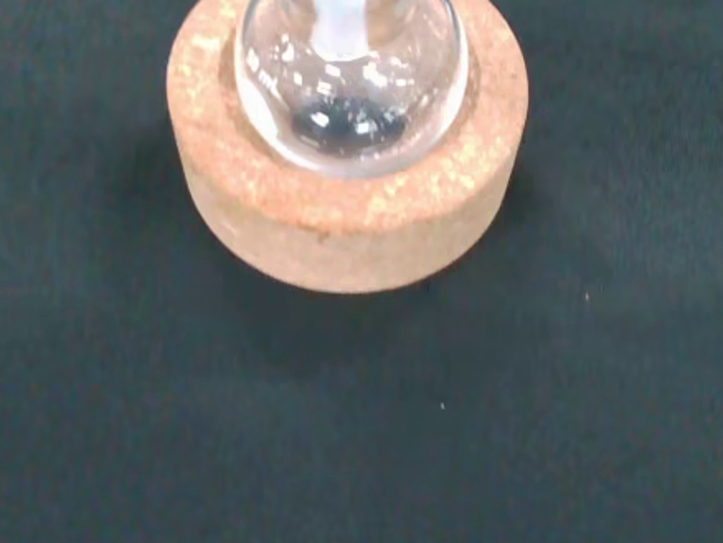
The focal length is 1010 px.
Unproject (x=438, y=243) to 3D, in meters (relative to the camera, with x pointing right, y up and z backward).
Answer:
(0.017, 0.006, -0.216)

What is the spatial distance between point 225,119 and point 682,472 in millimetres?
121

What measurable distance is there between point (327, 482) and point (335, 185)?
0.200 feet

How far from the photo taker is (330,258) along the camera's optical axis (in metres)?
0.21

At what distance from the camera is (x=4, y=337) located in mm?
220

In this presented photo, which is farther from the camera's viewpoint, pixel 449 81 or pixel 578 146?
pixel 578 146

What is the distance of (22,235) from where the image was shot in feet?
0.76

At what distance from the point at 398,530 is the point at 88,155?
114 mm

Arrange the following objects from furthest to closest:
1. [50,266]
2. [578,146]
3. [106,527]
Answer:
[578,146] → [50,266] → [106,527]

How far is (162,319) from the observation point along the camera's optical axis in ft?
0.73

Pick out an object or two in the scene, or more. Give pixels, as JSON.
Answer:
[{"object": "small round-bottom glass flask", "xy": [347, 63]}]

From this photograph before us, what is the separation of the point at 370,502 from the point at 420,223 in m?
0.06

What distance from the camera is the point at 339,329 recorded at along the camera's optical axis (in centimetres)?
22.4

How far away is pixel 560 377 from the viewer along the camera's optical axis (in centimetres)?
22.1

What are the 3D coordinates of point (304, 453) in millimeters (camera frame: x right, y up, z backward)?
(-12, -38, -211)

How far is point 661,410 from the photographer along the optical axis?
0.22 meters

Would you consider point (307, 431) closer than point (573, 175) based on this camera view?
Yes

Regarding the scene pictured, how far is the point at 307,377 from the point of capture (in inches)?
8.60
